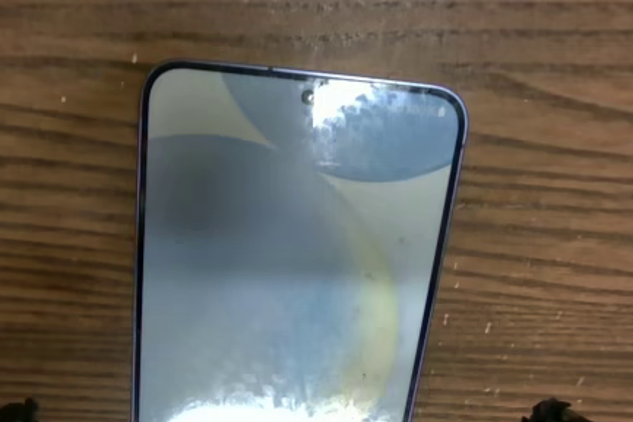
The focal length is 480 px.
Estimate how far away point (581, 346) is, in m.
0.137
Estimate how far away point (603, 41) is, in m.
0.116
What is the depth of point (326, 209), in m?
0.123
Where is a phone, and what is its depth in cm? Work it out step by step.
Pixel: (300, 161)
Edge pixels: (136, 292), (431, 302)
Apparent size = sqrt((431 - 136)^2 + (302 - 292)^2) = 295 px
True size ≈ 8.0 cm
Depth = focal length * true size / apparent size = 480 * 8.0 / 295 = 13.0 cm
